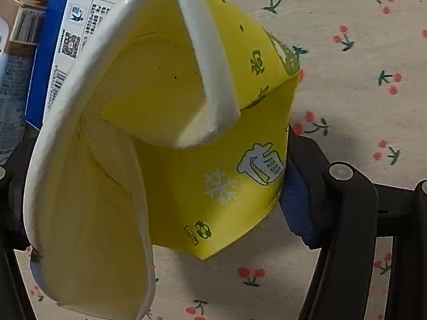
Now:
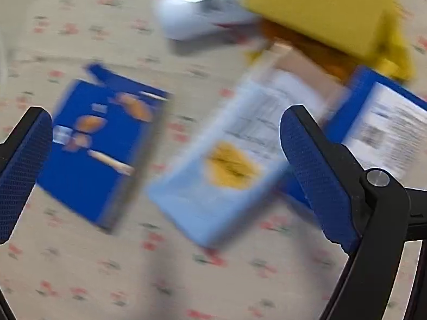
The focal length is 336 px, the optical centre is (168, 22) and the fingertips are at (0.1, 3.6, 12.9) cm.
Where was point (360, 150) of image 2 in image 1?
[63, 64]
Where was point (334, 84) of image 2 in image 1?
[16, 4]
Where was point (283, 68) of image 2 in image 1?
out of view
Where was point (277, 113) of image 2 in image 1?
out of view
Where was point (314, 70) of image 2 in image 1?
out of view
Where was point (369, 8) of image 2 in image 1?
out of view
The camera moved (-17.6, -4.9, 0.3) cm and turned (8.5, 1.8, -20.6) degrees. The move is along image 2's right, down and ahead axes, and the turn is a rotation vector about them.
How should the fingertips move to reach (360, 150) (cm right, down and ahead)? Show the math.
In image 1: (63, 64)
Lens distortion: too large to triangulate
Depth ≈ 15.7 cm
Right of the camera ≈ 10.8 cm
Down from the camera ≈ 7.3 cm
From the fingertips = (right, down, depth) - fingertips = (10.8, 7.3, 15.7) - (0.1, 3.6, 12.9) = (10.7, 3.7, 2.8) cm
Between the fingers? no
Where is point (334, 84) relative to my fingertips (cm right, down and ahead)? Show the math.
In image 1: (16, 4)
Lens distortion: too large to triangulate
Depth ≈ 16.6 cm
Right of the camera ≈ 9.1 cm
Down from the camera ≈ 3.4 cm
From the fingertips = (right, down, depth) - fingertips = (9.1, 3.4, 16.6) - (0.1, 3.6, 12.9) = (9.0, -0.2, 3.7) cm
Between the fingers? no
